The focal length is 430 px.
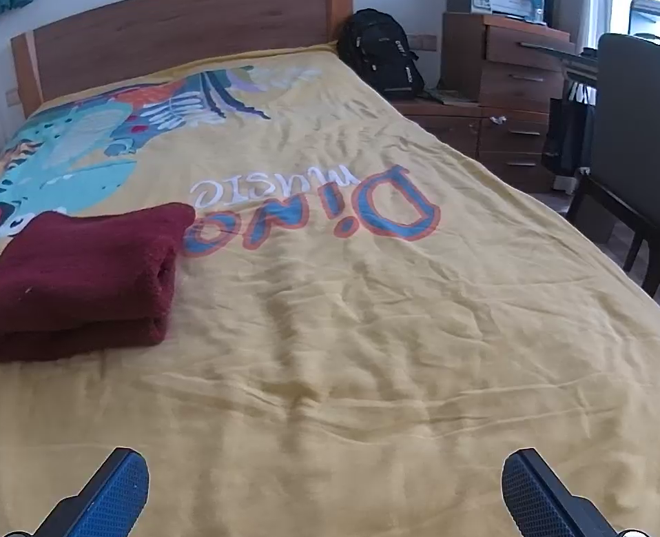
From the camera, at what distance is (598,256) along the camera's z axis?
51.1 cm

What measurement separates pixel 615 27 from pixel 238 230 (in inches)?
82.20

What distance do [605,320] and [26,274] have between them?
0.615m

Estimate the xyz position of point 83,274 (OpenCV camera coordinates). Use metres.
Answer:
(-0.240, -0.001, 0.365)

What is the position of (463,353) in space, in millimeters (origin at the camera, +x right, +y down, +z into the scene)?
(118, 73, 356)

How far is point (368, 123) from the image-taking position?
1050 millimetres

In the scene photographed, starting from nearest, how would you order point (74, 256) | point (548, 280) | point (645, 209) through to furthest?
point (74, 256) < point (548, 280) < point (645, 209)

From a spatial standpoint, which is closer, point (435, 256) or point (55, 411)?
point (55, 411)

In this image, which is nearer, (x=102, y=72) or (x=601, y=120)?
(x=601, y=120)

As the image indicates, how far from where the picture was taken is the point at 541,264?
48.2 cm

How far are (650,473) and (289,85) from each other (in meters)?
1.416

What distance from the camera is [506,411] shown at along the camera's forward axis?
30.5 centimetres

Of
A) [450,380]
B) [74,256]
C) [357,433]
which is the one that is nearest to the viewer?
[357,433]

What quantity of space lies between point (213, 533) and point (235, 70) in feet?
5.120

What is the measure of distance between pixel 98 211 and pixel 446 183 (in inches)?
23.32

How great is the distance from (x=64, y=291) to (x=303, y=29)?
5.667ft

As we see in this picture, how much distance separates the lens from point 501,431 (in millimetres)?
289

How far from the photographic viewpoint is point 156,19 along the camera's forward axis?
4.968 feet

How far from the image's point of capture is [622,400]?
0.293 metres

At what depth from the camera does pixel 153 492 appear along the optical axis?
256mm

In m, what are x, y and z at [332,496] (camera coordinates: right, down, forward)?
(0.002, 0.151, 0.254)

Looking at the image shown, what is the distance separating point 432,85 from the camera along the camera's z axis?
198.4 cm

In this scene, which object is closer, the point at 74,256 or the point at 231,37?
the point at 74,256
